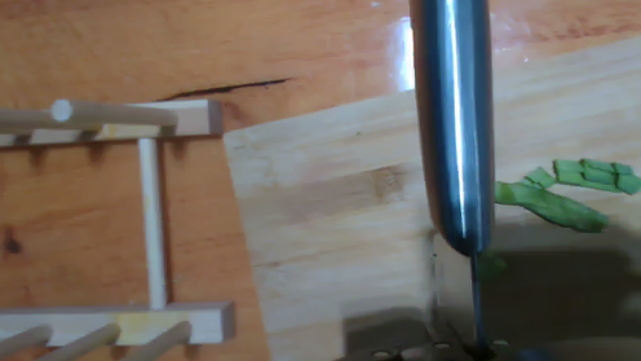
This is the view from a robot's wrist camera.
What's the distance to the spot at (261, 109) from the camera position? Report lengths in cm. Use a full sentence. The spot at (261, 109) lies at roughly 33.1 cm from the camera.
What's the distance to the spot at (622, 221) from the camera position? Report lengths in cm. Use a full sentence. The camera depth at the spot at (622, 221) is 28.0 cm.
Need depth of the spot at (374, 315) from the camera. Report lengths in cm. Use a full sentence. The estimated depth of the spot at (374, 315) from the camera is 30.7 cm.
What's the camera's distance to the spot at (597, 300)? Report lengths in cm. Use a full sentence. The spot at (597, 300) appears at a camera distance of 28.3 cm.
Report the depth value at the spot at (344, 162). Report lengths in cm. Use a full sentence. From the viewpoint of this photo, the spot at (344, 162) is 30.6 cm away.
How far away from the viewer does the spot at (340, 284) sit? Report lengths in cm. Use a full sentence. The picture puts the spot at (340, 284) at a depth of 30.9 cm.
